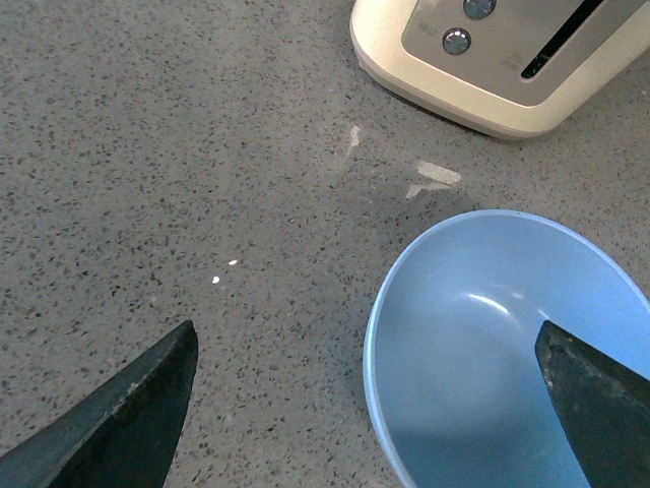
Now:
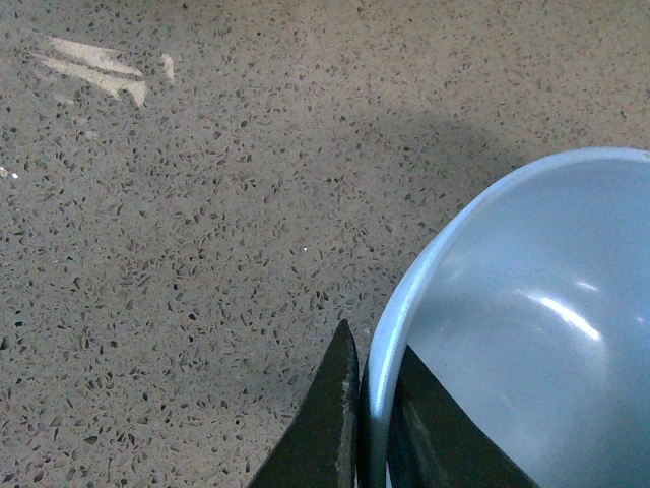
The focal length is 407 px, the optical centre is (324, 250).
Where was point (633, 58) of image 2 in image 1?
out of view
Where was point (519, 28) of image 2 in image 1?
out of view
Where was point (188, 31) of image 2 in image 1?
[525, 174]
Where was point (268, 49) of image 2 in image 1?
[570, 191]
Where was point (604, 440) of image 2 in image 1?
out of view
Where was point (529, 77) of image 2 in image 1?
out of view
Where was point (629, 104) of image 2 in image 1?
out of view
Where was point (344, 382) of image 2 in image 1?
on the gripper
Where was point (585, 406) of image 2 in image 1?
out of view
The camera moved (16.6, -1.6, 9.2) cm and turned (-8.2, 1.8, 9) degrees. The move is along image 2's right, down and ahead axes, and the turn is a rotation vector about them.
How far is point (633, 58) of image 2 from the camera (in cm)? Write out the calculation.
Match in image 1: out of view, so can't triangulate
Depth ~ 20.5 cm
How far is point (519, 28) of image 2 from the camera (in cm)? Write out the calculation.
Match in image 1: out of view, so can't triangulate
Depth ~ 19.7 cm
